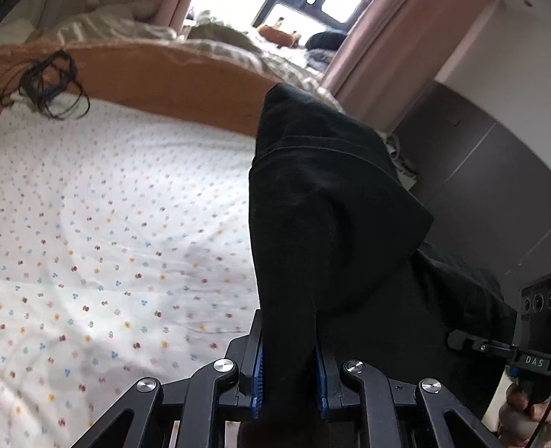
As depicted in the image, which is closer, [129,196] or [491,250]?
[129,196]

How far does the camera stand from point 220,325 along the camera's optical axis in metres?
0.258

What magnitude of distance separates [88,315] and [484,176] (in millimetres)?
1760

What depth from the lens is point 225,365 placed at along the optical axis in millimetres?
74

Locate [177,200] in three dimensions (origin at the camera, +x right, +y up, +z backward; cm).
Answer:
(-15.4, 4.0, -38.1)

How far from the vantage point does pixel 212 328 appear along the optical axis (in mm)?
251

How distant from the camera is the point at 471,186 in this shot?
1.202m

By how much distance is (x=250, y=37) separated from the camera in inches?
31.80

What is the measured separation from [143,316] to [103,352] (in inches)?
2.48

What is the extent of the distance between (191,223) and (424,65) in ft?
6.054

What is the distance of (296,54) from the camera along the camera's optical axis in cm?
162.9

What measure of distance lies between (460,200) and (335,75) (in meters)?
1.060

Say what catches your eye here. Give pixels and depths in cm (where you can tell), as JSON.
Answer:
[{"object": "white floral bedsheet", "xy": [91, 253], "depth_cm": 25.0}, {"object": "dark wardrobe", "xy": [492, 179], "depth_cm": 107.7}, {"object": "orange bed board", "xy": [170, 75], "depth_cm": 52.2}, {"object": "large black garment", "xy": [327, 220]}]

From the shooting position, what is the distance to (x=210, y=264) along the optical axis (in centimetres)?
31.5

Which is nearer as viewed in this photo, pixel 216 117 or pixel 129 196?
pixel 129 196

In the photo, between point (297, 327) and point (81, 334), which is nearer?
point (297, 327)

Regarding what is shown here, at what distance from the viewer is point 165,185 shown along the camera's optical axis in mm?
391

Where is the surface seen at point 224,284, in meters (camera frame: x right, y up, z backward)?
(-0.063, -0.073, -0.300)
